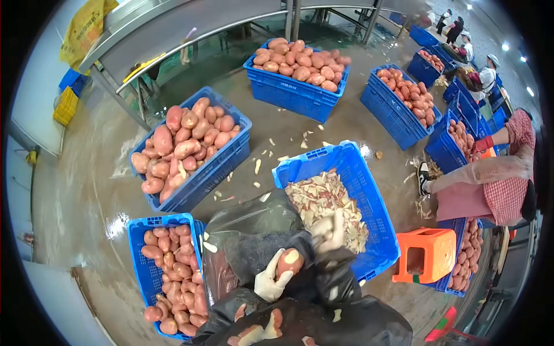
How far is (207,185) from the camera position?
32.77 inches

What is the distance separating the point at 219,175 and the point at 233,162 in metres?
0.10

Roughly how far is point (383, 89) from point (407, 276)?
3.758 feet

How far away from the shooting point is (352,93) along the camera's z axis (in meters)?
1.23

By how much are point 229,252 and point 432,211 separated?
1.33 m

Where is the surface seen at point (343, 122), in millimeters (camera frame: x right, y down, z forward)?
(458, -327, 1145)

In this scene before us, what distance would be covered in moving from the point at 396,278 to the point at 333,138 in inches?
38.90

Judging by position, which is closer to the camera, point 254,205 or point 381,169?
point 254,205

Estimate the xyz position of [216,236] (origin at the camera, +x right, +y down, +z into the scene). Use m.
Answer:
(-0.172, 0.187, 0.447)

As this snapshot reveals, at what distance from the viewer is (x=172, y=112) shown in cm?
66.3

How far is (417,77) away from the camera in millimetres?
1410

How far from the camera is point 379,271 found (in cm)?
52.9

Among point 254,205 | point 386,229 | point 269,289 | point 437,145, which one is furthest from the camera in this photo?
point 437,145

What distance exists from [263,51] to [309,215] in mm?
912

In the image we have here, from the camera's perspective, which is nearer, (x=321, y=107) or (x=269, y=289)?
(x=269, y=289)

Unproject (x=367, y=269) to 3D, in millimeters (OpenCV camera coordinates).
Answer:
(366, 407, 572)

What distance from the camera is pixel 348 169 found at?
828mm

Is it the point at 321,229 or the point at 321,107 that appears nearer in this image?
the point at 321,229

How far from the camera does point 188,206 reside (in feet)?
2.72

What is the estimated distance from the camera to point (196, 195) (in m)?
0.81

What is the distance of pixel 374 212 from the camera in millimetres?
699

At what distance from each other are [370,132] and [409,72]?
137.6cm

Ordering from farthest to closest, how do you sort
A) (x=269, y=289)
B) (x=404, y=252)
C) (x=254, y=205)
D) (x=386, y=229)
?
(x=404, y=252)
(x=386, y=229)
(x=254, y=205)
(x=269, y=289)
